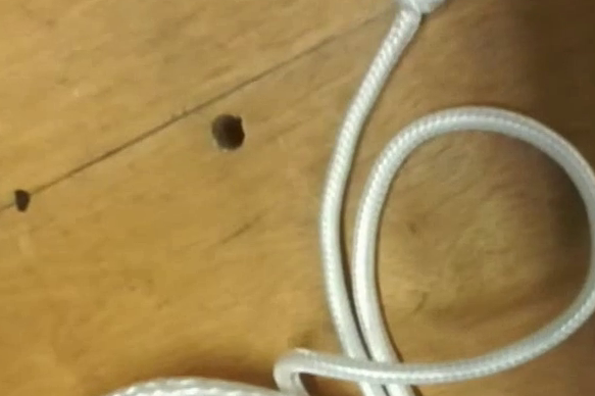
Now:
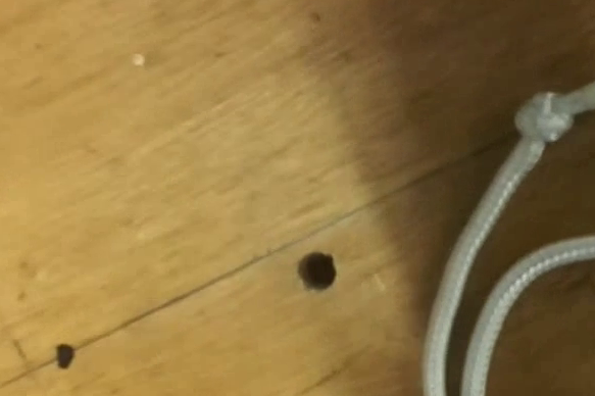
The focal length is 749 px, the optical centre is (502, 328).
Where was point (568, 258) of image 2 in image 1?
[446, 128]
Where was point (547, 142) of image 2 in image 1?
[423, 14]
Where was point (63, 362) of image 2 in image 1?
[21, 206]
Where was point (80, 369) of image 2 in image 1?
[35, 213]
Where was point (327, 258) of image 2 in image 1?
[236, 120]
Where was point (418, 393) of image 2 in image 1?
[319, 248]
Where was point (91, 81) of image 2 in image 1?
out of view
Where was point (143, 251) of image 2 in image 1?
[79, 108]
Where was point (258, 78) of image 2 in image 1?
out of view
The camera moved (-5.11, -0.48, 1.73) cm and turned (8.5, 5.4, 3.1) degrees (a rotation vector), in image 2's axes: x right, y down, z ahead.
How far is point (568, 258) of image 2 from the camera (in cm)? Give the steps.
In image 1: (446, 128)
Lens distortion: small
Without the rotation = (446, 128) rotated by (-8.5, -5.4, -3.1) degrees = (369, 247)
Shift in x = 369 − 568 = -199 px
Pixels from centre = 369 − 502 = -133 px
Depth = (focal length × move right − pixels from centre × move ahead) ÷ shift = (749 × (-5.11) − (-133) × 1.73) ÷ (-199) = (-3827.39 − (-230.09)) ÷ (-199) = -3597.3 ÷ (-199) = 18.1 cm
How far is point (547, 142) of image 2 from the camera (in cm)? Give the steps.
In image 1: (423, 14)
Lens distortion: small
Without the rotation = (423, 14) rotated by (-8.5, -5.4, -3.1) degrees = (343, 141)
Shift in x = 343 − 547 = -204 px
Pixels from centre = 343 − 502 = -159 px
Depth = (focal length × move right − pixels from centre × move ahead) ÷ shift = (749 × (-5.11) − (-159) × 1.73) ÷ (-204) = (-3827.39 − (-275.07)) ÷ (-204) = -3552.32 ÷ (-204) = 17.4 cm
